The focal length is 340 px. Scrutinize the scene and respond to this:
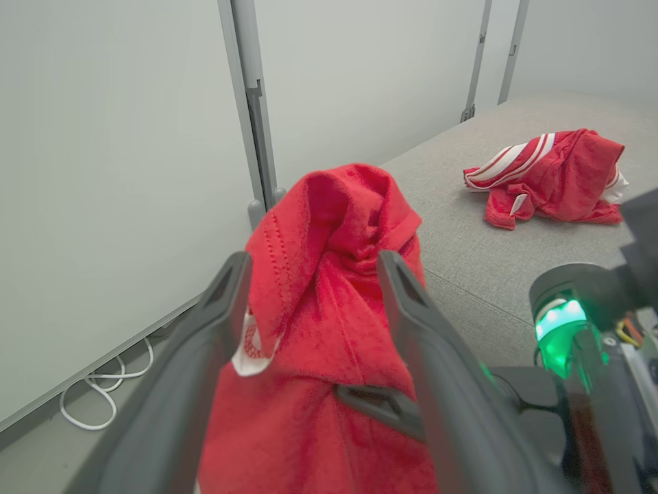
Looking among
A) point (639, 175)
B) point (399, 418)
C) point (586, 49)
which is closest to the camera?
point (399, 418)

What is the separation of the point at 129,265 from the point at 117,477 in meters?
0.677

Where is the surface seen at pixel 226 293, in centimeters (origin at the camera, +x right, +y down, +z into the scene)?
(-2.6, 1.2, 8.7)

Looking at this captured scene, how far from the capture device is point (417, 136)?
4.055ft

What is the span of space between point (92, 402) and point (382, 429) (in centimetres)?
76.6

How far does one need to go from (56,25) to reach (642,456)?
0.668 meters

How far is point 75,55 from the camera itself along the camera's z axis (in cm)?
44.8

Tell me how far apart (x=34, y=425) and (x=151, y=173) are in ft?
1.796

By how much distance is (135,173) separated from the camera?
574mm

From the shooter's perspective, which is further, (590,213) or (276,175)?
(276,175)

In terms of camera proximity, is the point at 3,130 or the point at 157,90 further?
the point at 157,90

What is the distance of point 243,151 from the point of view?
72.4 cm

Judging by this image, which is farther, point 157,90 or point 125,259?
point 125,259

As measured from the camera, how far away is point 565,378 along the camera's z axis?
0.428ft

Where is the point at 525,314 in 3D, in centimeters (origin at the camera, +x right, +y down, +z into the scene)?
(21.7, 7.5, 37.0)

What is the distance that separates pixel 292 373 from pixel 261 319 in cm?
2.5

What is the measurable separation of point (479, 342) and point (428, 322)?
36.6cm

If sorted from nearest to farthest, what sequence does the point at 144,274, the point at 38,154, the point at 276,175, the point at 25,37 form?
the point at 25,37 < the point at 38,154 < the point at 144,274 < the point at 276,175

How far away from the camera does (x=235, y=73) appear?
0.638 meters

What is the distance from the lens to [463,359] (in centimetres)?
6.5

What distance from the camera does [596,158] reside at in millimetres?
385

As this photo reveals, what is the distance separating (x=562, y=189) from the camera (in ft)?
1.370

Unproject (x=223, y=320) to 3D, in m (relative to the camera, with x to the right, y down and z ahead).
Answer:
(-0.025, 0.017, 0.080)
